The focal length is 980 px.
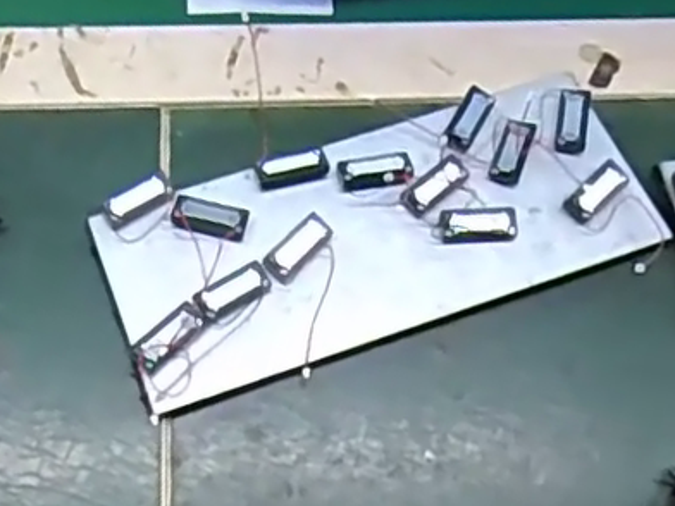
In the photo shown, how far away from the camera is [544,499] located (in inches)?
13.10

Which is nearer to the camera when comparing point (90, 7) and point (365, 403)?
point (365, 403)

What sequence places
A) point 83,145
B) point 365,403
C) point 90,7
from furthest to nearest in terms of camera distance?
point 90,7, point 83,145, point 365,403

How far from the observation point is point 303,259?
1.167 ft

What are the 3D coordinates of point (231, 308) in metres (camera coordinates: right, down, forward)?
(-0.038, 0.020, 0.344)

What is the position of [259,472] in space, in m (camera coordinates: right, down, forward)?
(-0.027, 0.073, 0.326)

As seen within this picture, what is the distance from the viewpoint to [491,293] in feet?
1.197

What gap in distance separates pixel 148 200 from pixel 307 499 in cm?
12.2

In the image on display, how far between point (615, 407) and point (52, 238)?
0.209 meters

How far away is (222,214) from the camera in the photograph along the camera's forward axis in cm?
35.9

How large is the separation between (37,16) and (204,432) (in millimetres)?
197

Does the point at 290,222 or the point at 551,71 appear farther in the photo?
the point at 551,71

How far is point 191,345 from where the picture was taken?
1.103 ft

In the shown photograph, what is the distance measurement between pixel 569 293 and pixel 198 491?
15.3 cm

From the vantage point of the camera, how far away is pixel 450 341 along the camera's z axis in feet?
1.170

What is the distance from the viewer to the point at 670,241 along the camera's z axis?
14.95 inches

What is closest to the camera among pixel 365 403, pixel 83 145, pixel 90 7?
pixel 365 403

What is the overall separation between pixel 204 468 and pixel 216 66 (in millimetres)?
167

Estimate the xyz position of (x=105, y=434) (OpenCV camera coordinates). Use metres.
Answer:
(-0.078, 0.061, 0.325)

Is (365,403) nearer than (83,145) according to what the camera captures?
Yes

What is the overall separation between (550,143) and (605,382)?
0.095m

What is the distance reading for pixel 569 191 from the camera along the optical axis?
0.381m

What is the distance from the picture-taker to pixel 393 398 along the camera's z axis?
344 millimetres
